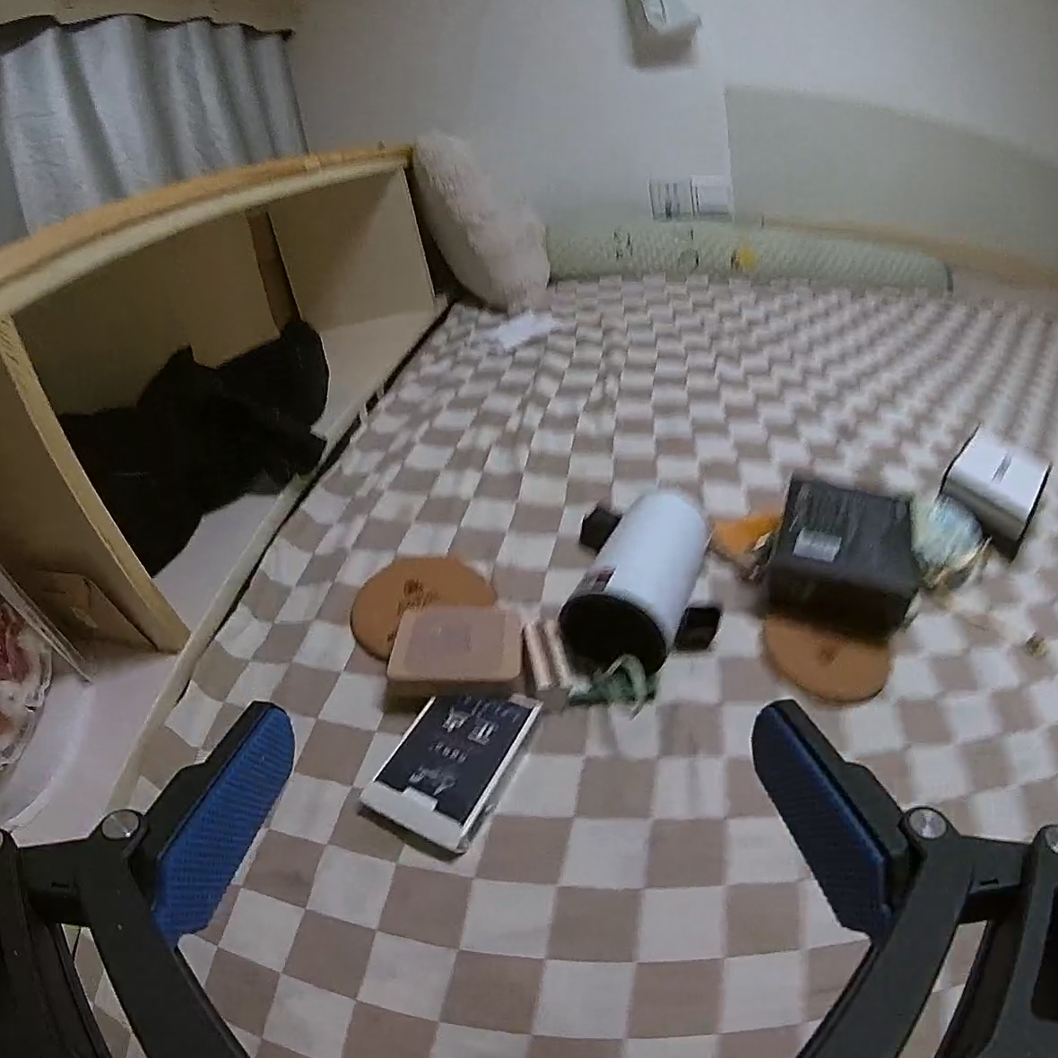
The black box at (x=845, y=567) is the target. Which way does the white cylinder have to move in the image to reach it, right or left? right
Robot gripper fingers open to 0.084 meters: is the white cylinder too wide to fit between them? no
